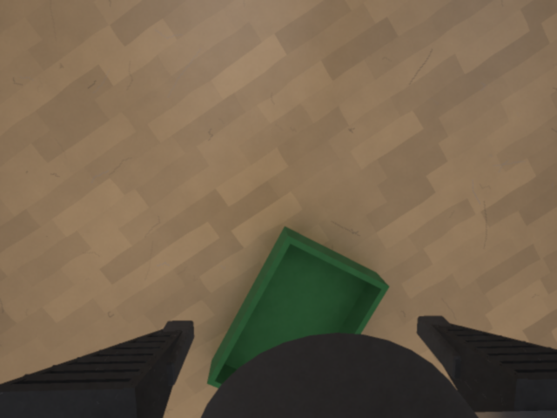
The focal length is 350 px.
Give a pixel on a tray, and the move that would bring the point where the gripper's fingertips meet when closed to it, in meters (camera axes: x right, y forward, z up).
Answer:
[298, 301], offset (0.002, 0.082, -0.012)

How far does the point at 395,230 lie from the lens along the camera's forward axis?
209 mm

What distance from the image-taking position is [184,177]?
0.642 ft

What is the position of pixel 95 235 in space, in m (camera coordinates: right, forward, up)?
(-0.104, 0.199, -0.015)

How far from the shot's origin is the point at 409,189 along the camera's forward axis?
0.673 feet

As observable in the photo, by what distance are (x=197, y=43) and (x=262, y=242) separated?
4.48 inches

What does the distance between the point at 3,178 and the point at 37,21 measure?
8.4 cm

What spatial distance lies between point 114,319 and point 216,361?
66 millimetres

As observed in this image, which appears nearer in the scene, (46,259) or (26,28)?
(26,28)

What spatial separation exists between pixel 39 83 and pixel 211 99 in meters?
0.088

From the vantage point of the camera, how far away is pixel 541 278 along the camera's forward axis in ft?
0.726

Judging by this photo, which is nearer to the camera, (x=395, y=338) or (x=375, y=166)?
(x=375, y=166)

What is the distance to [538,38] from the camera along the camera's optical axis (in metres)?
0.193

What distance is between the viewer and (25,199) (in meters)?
0.193

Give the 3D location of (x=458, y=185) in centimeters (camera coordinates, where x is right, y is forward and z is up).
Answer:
(10.6, 20.6, 1.4)

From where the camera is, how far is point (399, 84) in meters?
0.193

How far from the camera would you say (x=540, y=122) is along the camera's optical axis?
0.664 ft
